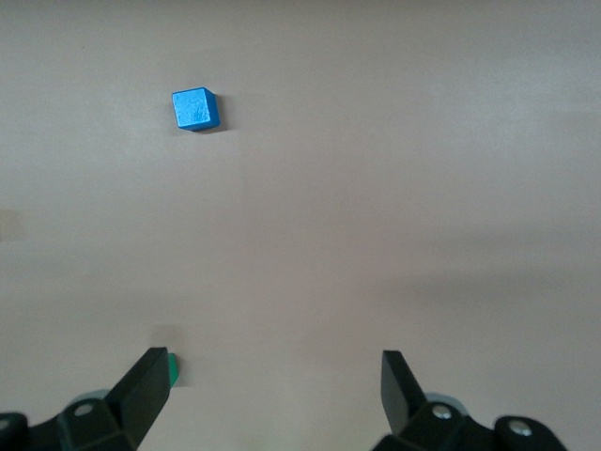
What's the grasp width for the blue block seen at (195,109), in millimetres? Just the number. 62
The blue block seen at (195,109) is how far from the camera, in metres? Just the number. 0.506
